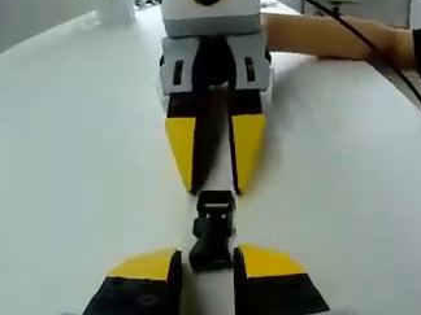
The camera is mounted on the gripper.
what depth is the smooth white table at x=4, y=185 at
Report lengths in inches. about 7.4 inches
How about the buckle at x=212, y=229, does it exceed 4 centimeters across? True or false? false
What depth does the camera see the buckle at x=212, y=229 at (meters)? about 0.131 meters
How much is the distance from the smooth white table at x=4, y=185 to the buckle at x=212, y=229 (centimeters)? about 18.2 centimeters
